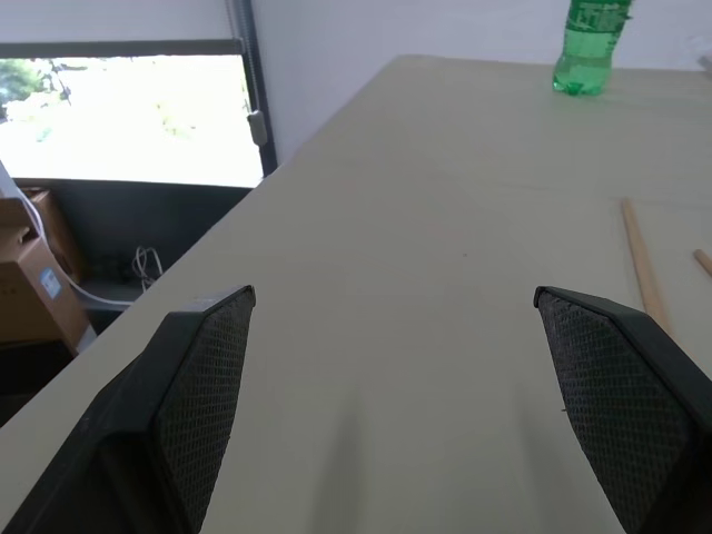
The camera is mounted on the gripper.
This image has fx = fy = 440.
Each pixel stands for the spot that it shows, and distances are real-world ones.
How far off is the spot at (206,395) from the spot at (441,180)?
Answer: 12 inches
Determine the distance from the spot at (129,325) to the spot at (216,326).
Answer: 7 inches
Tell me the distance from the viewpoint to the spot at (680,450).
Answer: 2 inches
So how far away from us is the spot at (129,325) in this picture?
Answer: 9 inches
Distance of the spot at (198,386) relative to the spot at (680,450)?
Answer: 3 inches
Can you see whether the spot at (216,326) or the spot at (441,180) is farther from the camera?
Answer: The spot at (441,180)
